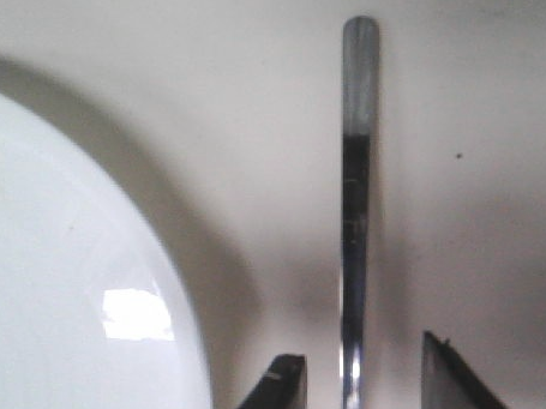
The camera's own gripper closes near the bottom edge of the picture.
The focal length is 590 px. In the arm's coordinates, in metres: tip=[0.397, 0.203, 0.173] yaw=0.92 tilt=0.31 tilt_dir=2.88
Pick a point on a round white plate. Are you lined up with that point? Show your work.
Round white plate: pixel (94, 391)
Spot straight below the gripper: (391, 333)
Gap right in the image ≈ -0.085 m
Gap up in the image ≈ -0.015 m
Image right, in the arm's axes = (cos(yaw), sin(yaw)) = (cos(0.92), sin(0.92)) = (0.606, 0.796)
Image up, in the arm's axes = (-sin(yaw), cos(yaw)) = (-0.796, 0.606)
Move = gap right * image right + gap up * image up = -0.085 * (0.606, 0.796) + (-0.015) * (-0.796, 0.606) = (-0.040, -0.077) m
Goal = tip + move = (0.397, 0.203) + (-0.040, -0.077) = (0.357, 0.126) m
Distance to move = sqrt((-0.040)^2 + (-0.077)^2) = 0.087 m
Lined up (within 0.02 m)? 0.087 >= 0.02, so no
